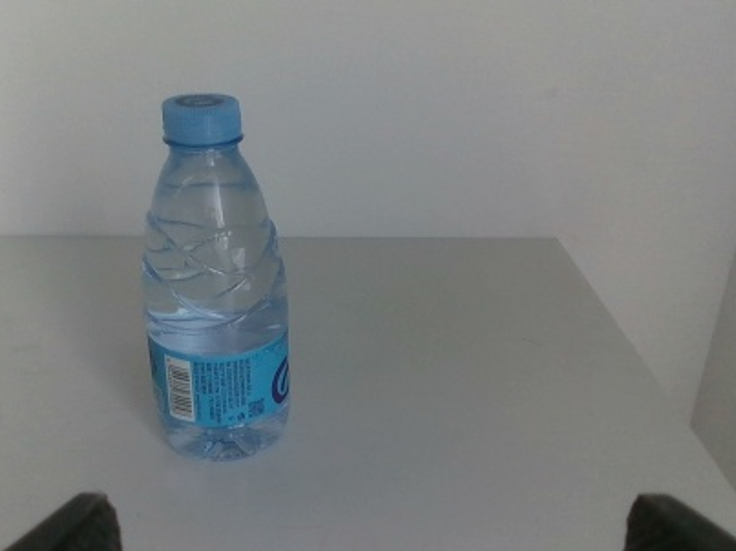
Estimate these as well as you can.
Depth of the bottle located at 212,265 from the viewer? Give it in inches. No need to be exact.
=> 14 in
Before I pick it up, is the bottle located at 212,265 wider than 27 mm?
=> Yes
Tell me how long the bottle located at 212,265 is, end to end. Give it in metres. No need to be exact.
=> 0.16 m
